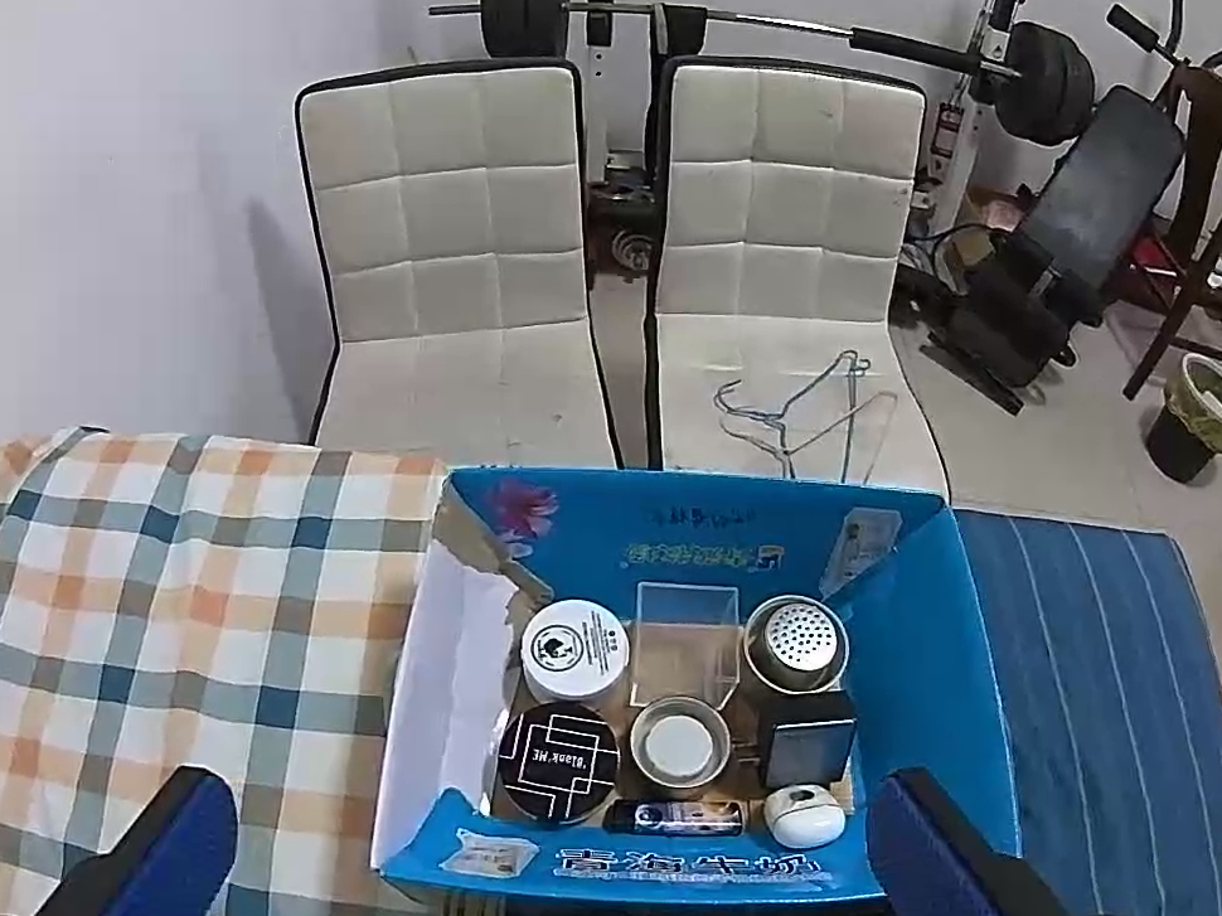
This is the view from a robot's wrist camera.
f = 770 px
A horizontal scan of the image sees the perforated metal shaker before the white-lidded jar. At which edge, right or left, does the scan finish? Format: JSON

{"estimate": "left"}

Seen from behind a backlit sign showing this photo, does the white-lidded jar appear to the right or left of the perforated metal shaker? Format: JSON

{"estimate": "right"}

